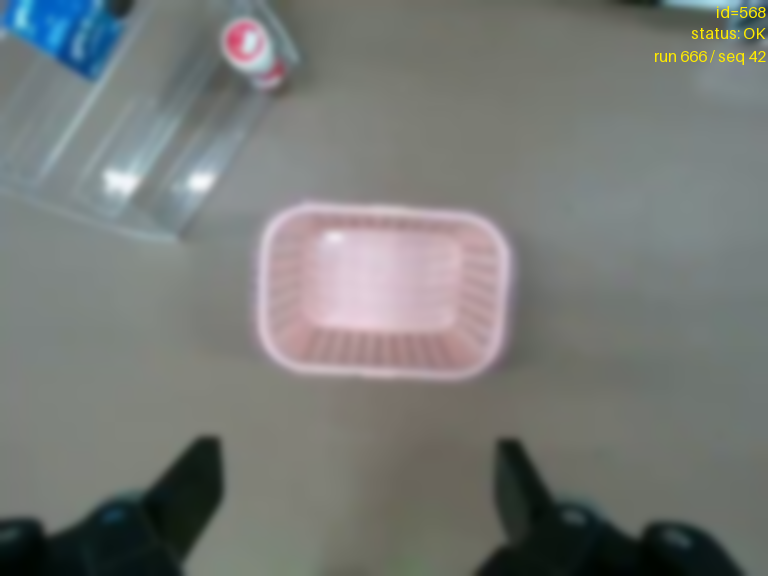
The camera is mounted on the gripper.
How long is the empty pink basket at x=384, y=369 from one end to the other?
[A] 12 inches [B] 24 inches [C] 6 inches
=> A
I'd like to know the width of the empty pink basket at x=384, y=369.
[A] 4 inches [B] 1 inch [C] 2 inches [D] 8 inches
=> D
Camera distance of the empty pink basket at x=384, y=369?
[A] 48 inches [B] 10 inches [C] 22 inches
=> C
